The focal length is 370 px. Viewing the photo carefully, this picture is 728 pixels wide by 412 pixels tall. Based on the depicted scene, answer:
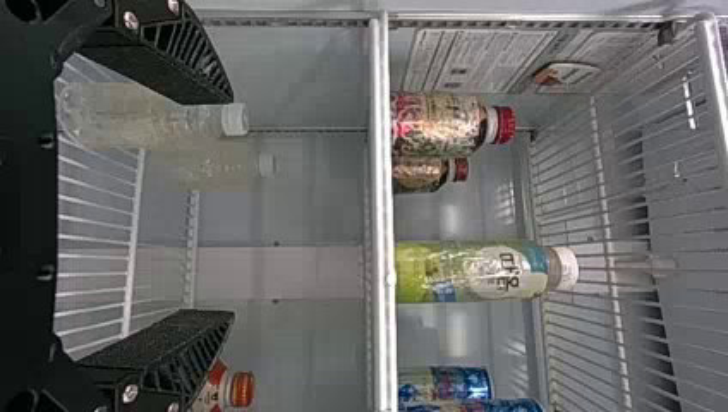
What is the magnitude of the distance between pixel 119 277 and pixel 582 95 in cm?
60.8

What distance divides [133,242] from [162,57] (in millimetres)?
359

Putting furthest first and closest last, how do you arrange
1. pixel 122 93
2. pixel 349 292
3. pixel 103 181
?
pixel 349 292, pixel 103 181, pixel 122 93

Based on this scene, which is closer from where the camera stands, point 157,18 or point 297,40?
point 157,18

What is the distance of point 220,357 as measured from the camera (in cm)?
57.8

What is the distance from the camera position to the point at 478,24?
0.35 metres

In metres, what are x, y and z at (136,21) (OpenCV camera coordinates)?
(-0.076, -0.059, 0.120)

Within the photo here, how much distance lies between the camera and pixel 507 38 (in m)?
0.38

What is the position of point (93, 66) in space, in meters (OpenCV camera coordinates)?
(-0.274, -0.137, 0.366)

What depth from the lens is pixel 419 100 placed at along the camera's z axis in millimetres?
344

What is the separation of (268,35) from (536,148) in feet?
1.50

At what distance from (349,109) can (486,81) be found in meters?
0.19

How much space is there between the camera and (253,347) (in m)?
0.59

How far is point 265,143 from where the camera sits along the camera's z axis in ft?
2.07

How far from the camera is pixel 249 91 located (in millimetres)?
479

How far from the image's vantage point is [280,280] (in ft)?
1.97

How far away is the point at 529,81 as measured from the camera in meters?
0.46

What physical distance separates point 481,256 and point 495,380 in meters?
0.37

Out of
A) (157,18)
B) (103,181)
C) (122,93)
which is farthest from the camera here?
(103,181)

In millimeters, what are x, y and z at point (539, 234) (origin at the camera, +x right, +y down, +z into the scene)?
(277, 49, 606)

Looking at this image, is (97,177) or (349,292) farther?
(349,292)

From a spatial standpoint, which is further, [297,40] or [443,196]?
[443,196]

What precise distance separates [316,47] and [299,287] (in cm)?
37.2
